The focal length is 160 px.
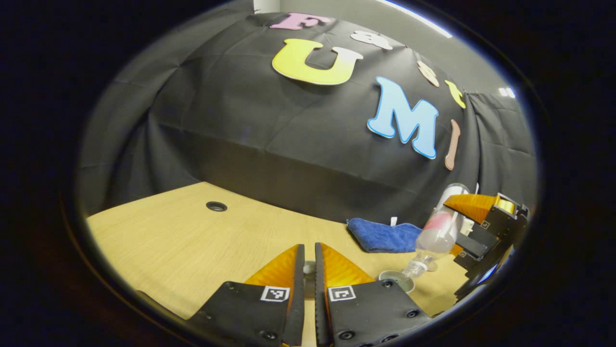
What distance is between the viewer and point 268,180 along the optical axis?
495mm

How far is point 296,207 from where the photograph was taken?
1.703 ft

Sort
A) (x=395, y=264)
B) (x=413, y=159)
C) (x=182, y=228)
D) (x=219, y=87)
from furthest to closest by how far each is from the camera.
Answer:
(x=413, y=159) > (x=219, y=87) > (x=395, y=264) > (x=182, y=228)

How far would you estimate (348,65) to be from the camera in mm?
453

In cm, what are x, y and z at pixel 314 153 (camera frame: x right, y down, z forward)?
(2.0, -8.8, 49.4)

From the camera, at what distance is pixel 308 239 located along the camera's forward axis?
0.342 metres

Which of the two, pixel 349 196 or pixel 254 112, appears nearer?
pixel 254 112

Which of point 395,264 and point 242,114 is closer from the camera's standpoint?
point 395,264

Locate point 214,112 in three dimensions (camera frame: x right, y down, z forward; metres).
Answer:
(-0.327, -0.259, 0.417)

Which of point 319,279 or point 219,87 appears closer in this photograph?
point 319,279

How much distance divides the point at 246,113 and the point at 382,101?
0.517 m

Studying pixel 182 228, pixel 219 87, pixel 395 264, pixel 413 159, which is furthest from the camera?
pixel 413 159

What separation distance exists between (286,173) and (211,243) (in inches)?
13.36

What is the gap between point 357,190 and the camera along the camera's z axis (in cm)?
52.4

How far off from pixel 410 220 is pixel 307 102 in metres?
0.706

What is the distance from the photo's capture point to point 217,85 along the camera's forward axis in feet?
1.295

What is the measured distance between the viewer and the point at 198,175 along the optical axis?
469 millimetres

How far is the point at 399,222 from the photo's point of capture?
561mm

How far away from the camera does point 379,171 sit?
0.522 meters

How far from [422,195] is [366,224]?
0.341 metres

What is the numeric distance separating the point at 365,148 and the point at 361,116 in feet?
0.449

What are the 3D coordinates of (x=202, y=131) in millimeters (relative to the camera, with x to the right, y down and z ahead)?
(-372, -183, 425)

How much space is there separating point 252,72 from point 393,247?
0.799 meters
